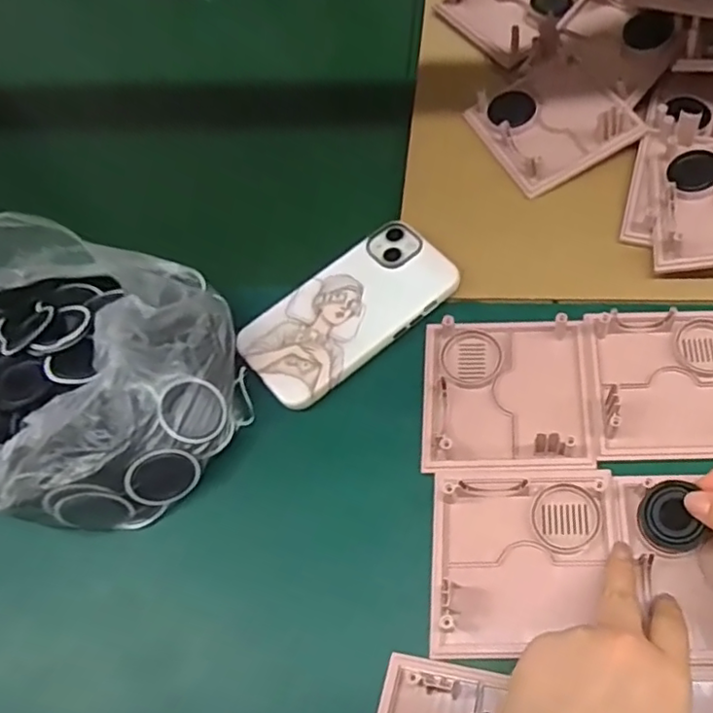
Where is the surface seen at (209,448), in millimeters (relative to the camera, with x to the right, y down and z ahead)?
(-85, 60, 406)

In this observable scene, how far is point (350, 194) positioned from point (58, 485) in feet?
1.95

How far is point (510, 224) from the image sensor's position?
46.4 cm

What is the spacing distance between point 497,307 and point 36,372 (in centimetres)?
29.1

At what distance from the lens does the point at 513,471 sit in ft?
1.17

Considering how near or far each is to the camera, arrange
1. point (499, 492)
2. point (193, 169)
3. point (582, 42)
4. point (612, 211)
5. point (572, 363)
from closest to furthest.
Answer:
point (499, 492)
point (572, 363)
point (612, 211)
point (582, 42)
point (193, 169)

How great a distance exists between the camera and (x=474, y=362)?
0.40 metres

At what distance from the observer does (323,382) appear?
0.42 m

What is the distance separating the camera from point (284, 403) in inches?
16.30

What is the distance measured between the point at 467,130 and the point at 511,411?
10.00 inches

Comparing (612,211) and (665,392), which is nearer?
(665,392)

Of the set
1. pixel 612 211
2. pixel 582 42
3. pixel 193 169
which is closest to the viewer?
pixel 612 211

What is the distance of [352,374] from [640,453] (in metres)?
0.19

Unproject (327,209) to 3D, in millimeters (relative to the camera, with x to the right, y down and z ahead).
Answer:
(-25, -189, 877)

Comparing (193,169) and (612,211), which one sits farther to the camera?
(193,169)

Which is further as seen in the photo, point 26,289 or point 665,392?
point 26,289

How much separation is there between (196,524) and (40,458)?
0.09 m

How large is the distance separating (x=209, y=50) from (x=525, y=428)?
593mm

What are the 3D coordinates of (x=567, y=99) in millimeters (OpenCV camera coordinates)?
(174, -205, 494)

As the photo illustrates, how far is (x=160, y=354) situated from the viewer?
403 mm

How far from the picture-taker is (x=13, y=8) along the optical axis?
1.02 m

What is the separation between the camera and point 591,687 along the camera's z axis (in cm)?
21.5

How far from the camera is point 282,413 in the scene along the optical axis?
0.42 metres
